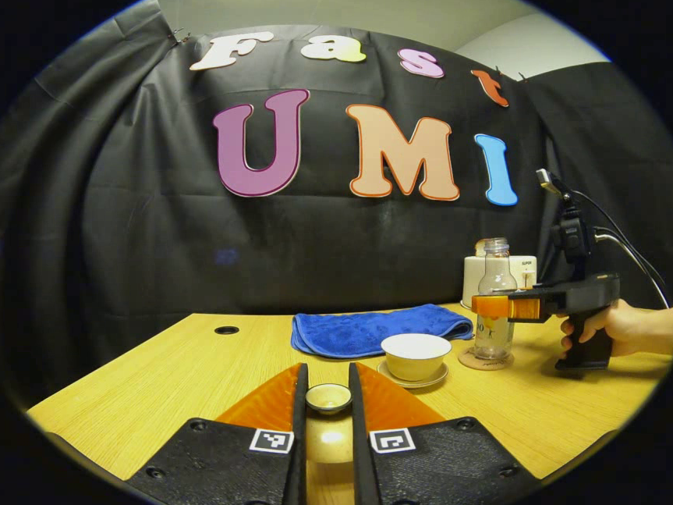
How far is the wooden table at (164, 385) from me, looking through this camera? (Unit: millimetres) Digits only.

205

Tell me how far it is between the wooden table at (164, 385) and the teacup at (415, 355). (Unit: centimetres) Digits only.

29.9

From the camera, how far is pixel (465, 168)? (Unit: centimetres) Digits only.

65.5

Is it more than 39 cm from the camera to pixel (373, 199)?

Yes

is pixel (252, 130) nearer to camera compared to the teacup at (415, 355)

No

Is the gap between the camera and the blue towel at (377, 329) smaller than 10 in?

No

